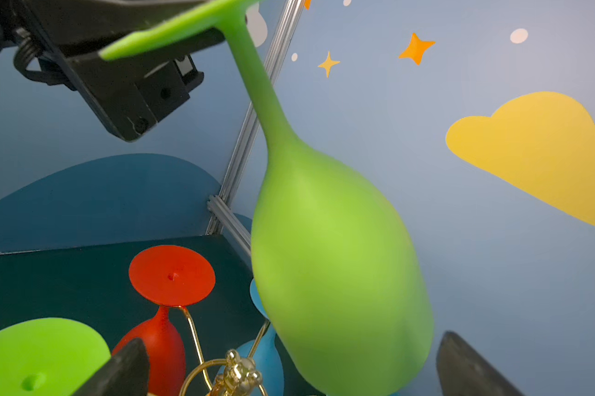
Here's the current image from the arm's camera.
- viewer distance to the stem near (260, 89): 0.113 m
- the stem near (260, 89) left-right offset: Left by 0.008 m
